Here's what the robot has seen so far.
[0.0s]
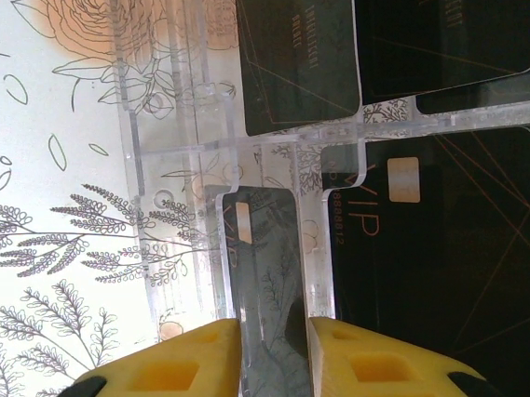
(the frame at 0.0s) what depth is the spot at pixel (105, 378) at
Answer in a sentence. The camera is 2.5 inches from the spot at pixel (105, 378).
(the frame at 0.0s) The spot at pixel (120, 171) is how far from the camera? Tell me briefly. About 5.4 inches from the camera.
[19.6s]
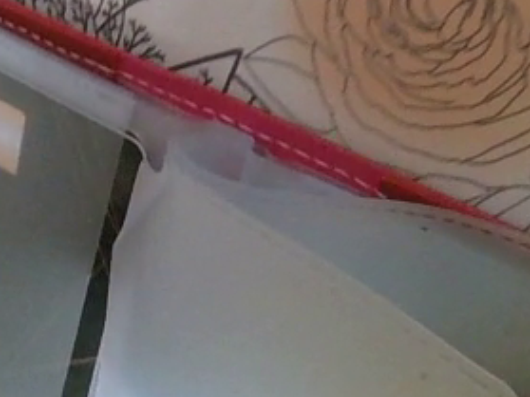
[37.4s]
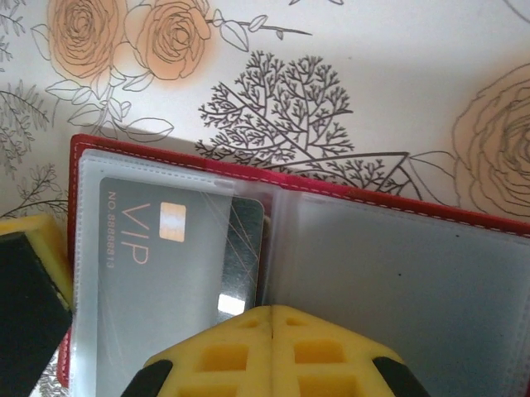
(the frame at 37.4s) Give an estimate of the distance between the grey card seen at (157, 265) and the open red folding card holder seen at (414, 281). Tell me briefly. roughly 3.0 inches
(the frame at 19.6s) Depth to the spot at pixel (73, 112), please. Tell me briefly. Roughly 4.2 inches from the viewpoint.
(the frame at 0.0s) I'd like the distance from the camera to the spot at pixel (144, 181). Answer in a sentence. Its depth is about 5.5 inches.
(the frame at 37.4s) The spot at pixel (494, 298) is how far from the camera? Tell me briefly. Roughly 2.9 inches from the viewpoint.
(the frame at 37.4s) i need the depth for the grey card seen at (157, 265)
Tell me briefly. Estimated at 4.1 inches.
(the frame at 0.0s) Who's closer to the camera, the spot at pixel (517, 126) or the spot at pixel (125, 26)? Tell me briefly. The spot at pixel (517, 126), it seems.
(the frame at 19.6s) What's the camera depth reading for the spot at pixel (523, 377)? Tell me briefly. Close to 3.5 inches.
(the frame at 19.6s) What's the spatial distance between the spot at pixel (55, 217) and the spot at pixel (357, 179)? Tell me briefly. roughly 1.8 inches
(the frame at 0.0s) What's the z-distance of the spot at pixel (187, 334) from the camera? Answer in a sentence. The depth is 3.2 inches.
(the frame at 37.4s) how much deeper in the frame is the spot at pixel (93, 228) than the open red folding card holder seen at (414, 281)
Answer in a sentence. My estimate is 1.1 inches.
